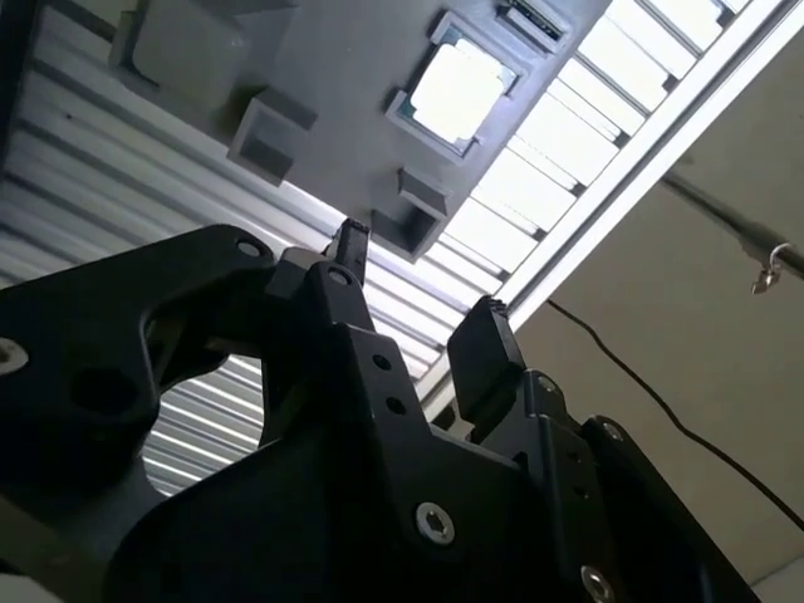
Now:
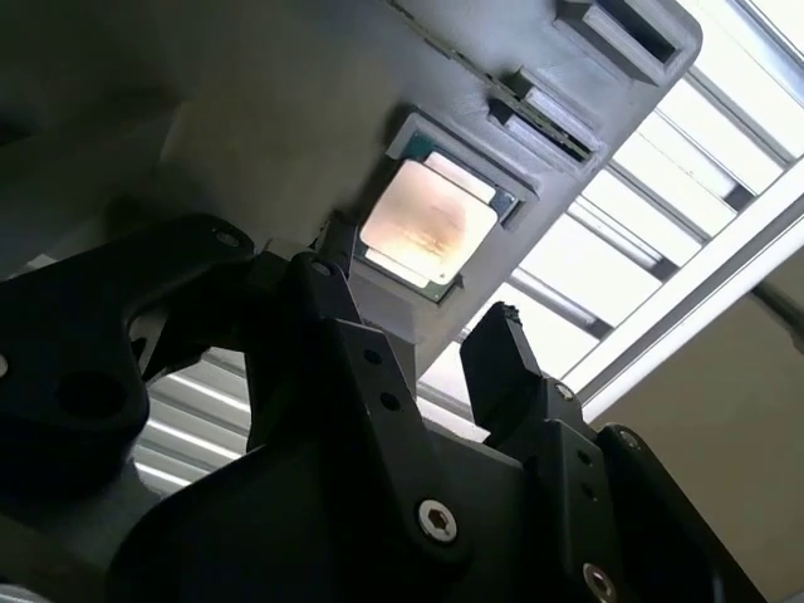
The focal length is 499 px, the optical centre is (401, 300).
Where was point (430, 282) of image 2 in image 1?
[457, 138]
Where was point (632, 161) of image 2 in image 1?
[593, 53]
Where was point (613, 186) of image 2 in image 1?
[581, 72]
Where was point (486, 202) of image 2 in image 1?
[496, 76]
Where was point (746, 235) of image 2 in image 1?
[676, 111]
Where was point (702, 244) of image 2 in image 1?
[646, 118]
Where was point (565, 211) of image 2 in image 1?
[549, 91]
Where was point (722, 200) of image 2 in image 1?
[657, 83]
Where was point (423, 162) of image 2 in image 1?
[455, 45]
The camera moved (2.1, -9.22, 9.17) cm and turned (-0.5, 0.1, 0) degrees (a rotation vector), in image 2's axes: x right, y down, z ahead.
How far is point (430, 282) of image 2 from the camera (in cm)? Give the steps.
Same point in image 1: (457, 138)
Lens distortion: small
Without the rotation = (457, 138) rotated by (0.5, -0.1, 0) degrees = (456, 133)
Parallax in y = 133 - 282 = -149 px
Pixels from centre = 133 - 300 = -167 px
Depth = (focal length · move down - pixels from centre · move ahead) / parallax = (499 · (-9.22) - (-167) · 9.17) / (-149) = (-4600.78 - (-1531.39)) / (-149) = -3069.39 / (-149) = 20.6 cm
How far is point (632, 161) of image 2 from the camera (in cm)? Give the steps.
Same point in image 1: (593, 53)
Lens distortion: small
Without the rotation = (593, 53) rotated by (0.5, -0.1, 0) degrees = (593, 48)
Parallax in y = 48 - 161 = -113 px
Pixels from centre = 48 - 300 = -252 px
Depth = (focal length · move down - pixels from centre · move ahead) / parallax = (499 · (-9.22) - (-252) · 9.17) / (-113) = (-4600.78 - (-2310.84)) / (-113) = -2289.94 / (-113) = 20.3 cm
